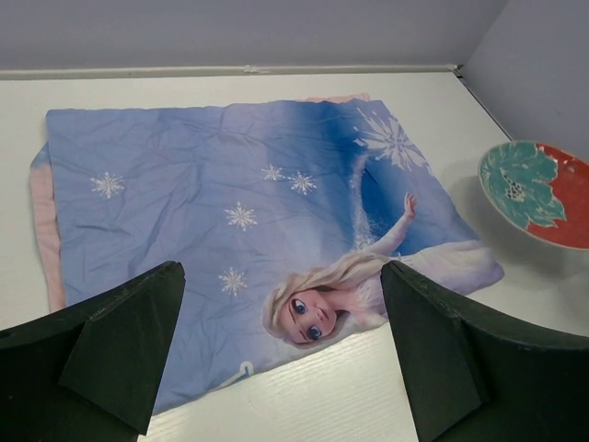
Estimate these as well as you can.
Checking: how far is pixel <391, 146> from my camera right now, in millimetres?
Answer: 621 mm.
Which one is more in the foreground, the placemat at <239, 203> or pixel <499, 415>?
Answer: Pixel <499, 415>.
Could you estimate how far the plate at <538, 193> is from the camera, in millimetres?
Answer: 573 mm.
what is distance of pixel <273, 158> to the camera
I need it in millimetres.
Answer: 535 mm.
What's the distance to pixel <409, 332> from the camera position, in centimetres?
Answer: 11.8 cm.
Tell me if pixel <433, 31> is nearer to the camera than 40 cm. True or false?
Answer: False.
